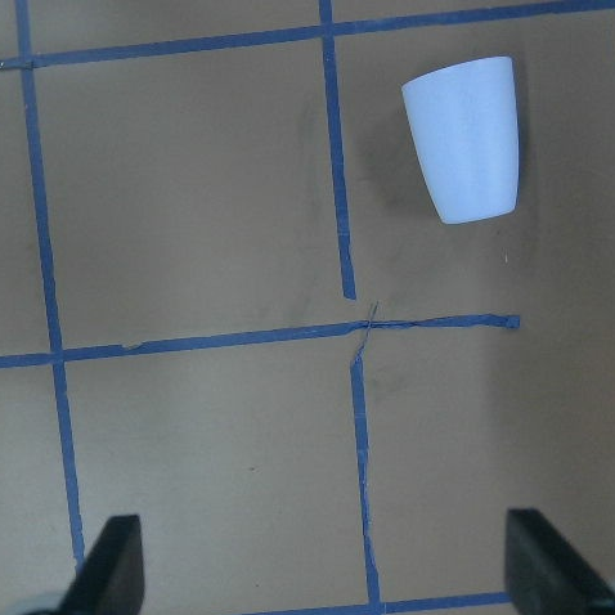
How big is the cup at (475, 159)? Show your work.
Actual size ≈ 10.5 cm
Edge pixels: (454, 66), (488, 216)
Apparent size = √((488 - 454)² + (216 - 66)²) = 154 px
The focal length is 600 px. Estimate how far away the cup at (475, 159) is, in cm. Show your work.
Distance = focal length × actual size / apparent size = 600 × 10.5 / 154 = 40.9 cm
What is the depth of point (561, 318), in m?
0.48
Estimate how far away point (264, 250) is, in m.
0.48
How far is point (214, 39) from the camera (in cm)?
47.3
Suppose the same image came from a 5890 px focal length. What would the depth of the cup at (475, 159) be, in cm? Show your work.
Distance = focal length × actual size / apparent size = 5890 × 10.5 / 154 = 401.6 cm
